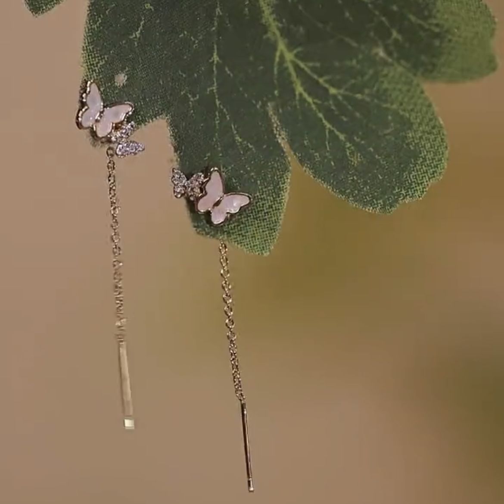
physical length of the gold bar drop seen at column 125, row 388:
15 mm.
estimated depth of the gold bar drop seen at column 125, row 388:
173 mm.
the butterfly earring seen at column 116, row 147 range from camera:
163 mm.
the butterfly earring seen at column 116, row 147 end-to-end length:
55 mm.
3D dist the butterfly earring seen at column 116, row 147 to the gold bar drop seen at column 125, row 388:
41 mm.
